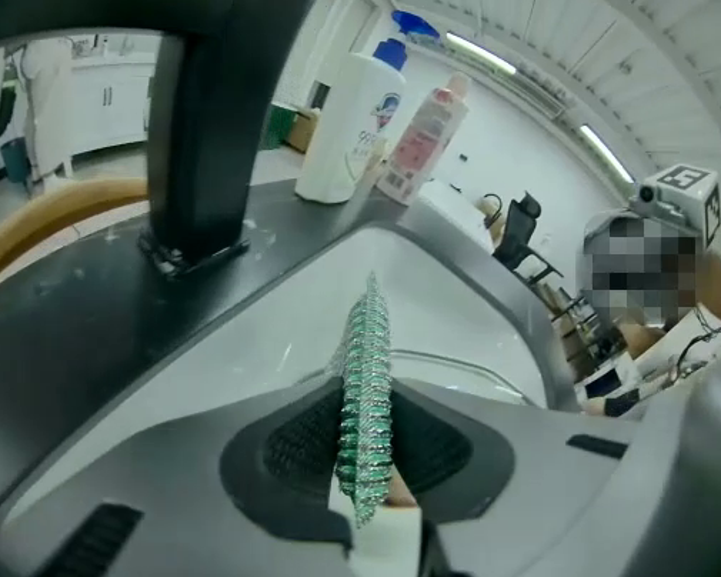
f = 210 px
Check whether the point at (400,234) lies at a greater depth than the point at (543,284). No
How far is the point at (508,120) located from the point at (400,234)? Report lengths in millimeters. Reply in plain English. It comes to 4753 mm.
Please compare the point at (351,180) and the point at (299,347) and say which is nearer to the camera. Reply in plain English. The point at (299,347).
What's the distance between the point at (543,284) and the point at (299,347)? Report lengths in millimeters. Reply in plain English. Approximately 5393 mm.
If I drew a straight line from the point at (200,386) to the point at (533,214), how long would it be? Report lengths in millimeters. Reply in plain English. roughly 2419 mm
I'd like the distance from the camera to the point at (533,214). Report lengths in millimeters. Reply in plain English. Around 1642 mm.
